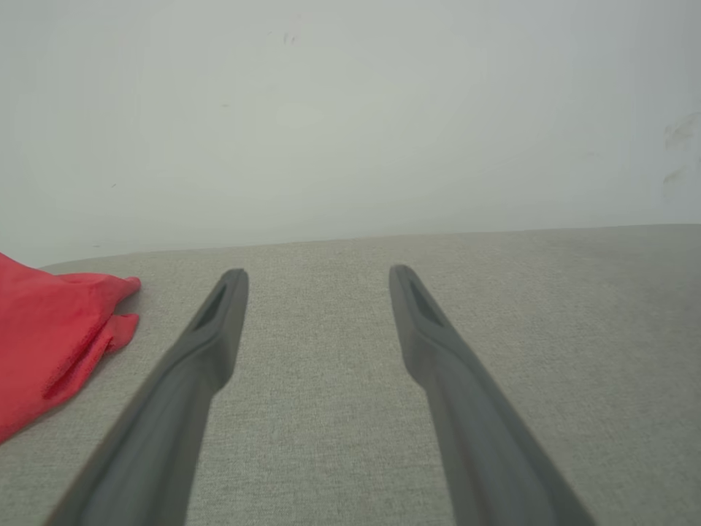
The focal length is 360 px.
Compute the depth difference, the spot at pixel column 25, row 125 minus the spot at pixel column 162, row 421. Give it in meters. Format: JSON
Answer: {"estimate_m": 0.452}
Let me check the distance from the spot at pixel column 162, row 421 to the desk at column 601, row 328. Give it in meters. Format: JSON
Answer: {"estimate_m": 0.355}
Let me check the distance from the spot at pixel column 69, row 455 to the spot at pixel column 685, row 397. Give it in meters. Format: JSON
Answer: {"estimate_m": 0.414}
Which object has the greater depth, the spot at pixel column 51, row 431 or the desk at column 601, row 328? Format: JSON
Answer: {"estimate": "desk at column 601, row 328"}
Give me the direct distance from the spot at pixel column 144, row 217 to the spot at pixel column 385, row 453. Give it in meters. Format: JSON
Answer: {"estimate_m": 0.584}
